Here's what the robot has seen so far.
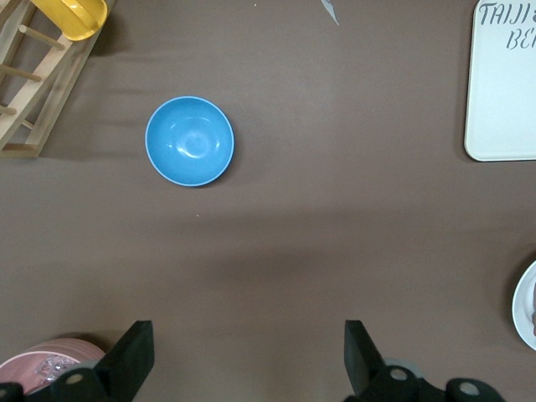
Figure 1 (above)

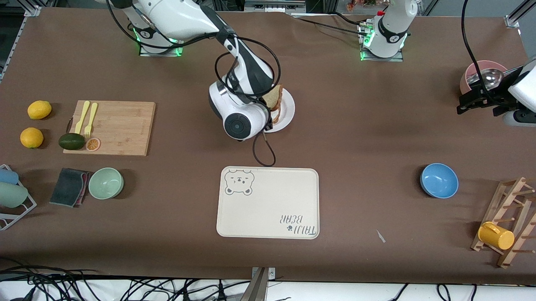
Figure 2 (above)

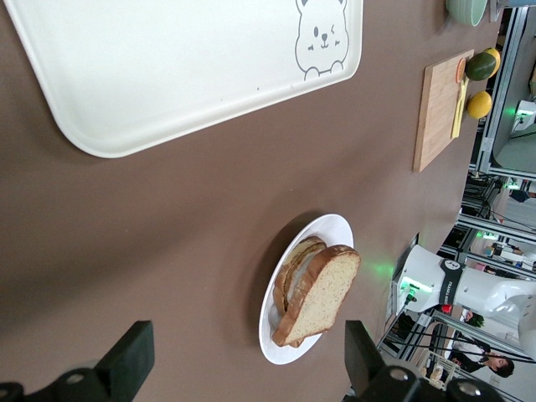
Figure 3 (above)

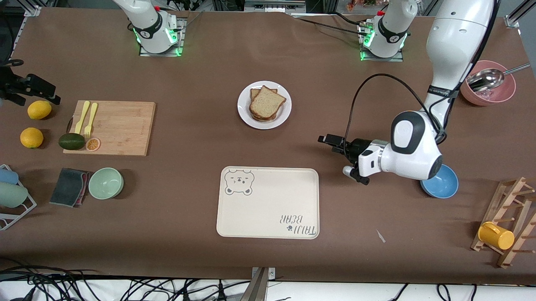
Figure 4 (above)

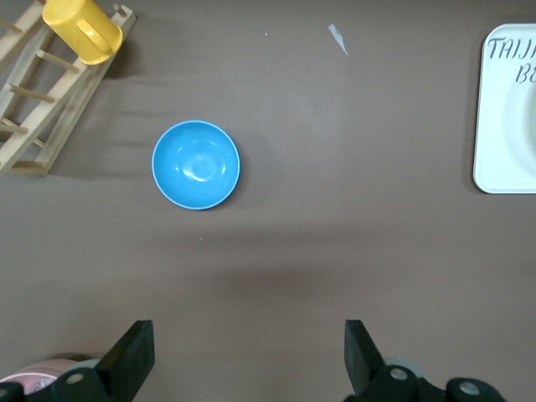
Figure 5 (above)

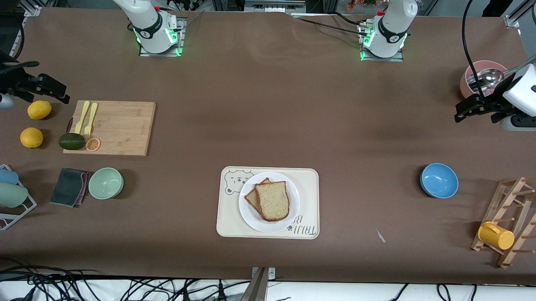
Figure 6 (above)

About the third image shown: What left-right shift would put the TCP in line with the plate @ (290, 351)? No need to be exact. right: 4 centimetres
